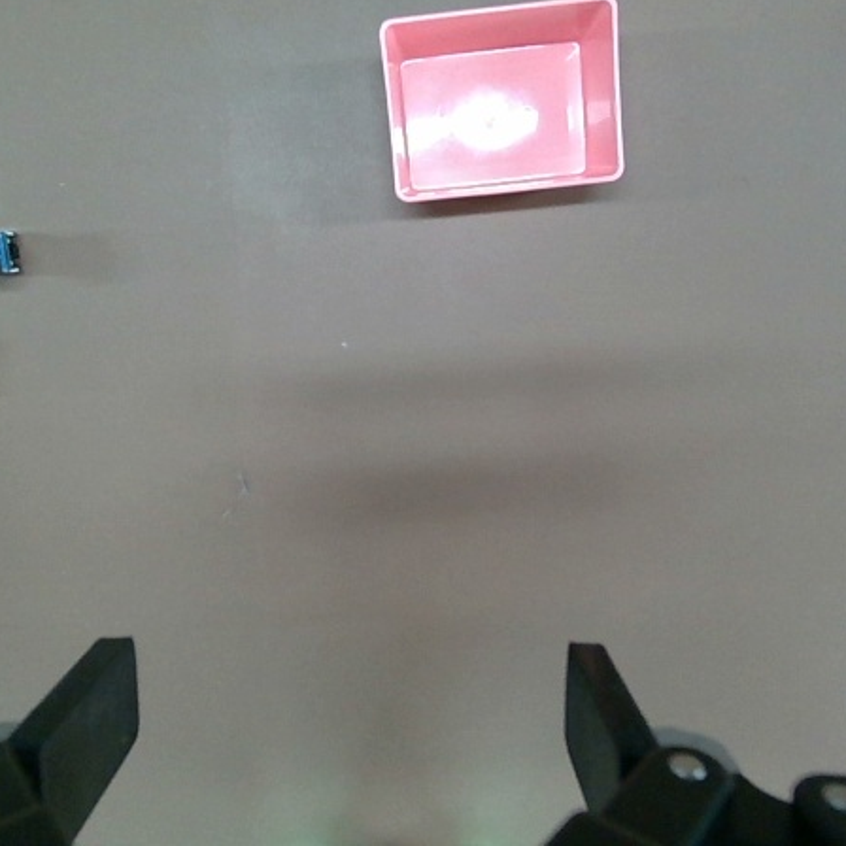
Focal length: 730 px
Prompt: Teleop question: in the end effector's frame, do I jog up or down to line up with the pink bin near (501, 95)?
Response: Up.

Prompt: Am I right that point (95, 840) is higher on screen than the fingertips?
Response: No.

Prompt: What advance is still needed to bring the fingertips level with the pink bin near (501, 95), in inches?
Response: 14.8 in.

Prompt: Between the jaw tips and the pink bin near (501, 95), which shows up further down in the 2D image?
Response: The jaw tips.

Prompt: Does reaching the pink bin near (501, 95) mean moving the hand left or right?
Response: Right.

